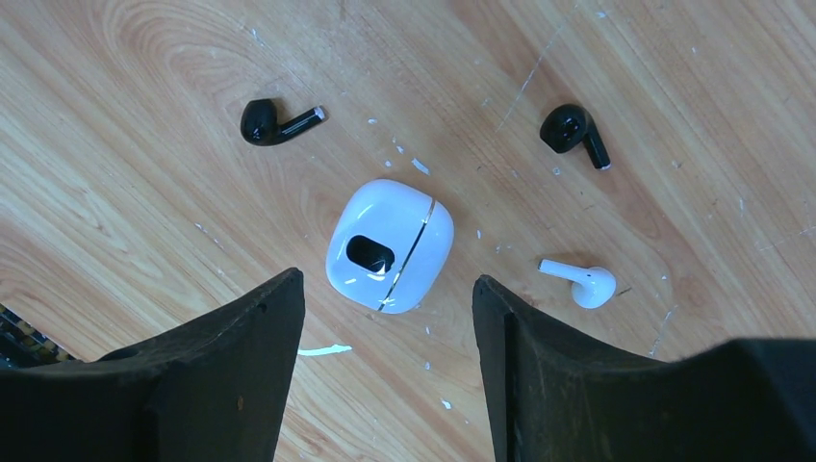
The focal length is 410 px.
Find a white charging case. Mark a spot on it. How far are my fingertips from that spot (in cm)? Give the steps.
Where the fingertips would meet: pixel (387, 278), depth ≈ 14.9 cm
White charging case: pixel (390, 245), depth ≈ 15.7 cm
Ahead = object depth − fingertip depth = 15.7 − 14.9 = 0.8 cm
Right of the fingertips ≈ 0.1 cm
Down from the fingertips ≈ -1.1 cm
Distance = √(ahead² + right² + down²) = √(0.8² + 0.1² + (-1.1)²) = 1.4 cm
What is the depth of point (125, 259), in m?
0.198
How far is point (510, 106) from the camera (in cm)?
15.7
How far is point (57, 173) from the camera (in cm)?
18.4
